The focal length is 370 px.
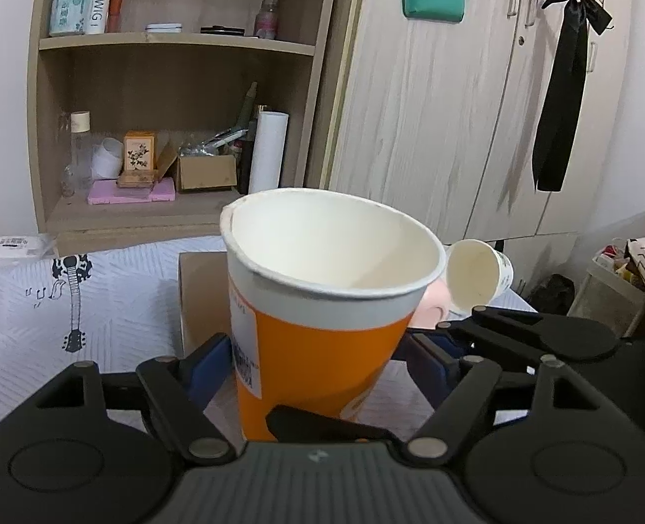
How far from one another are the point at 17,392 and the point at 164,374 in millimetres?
189

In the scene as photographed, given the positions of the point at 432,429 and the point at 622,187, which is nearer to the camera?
the point at 432,429

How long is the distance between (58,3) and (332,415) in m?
0.65

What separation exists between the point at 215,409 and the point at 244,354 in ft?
0.33

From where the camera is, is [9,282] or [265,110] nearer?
[9,282]

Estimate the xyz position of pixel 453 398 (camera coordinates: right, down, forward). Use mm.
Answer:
(30, 31, 77)

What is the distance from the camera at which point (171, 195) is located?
0.68 meters

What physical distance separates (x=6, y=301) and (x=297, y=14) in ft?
2.26

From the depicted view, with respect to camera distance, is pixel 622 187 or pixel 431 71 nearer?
pixel 431 71

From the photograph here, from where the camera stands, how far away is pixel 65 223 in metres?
0.54

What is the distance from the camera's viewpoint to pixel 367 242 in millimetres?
166

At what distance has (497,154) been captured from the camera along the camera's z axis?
0.77m

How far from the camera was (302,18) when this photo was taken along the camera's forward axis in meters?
0.60

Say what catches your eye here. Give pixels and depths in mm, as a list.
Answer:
- patterned white tablecloth (2, 325): 211 mm

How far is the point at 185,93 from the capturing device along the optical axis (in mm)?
750

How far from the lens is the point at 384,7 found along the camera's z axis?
504mm

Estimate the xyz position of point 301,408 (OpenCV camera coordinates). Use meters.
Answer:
(-0.008, 0.057, 0.136)

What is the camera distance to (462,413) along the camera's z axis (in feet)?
0.23
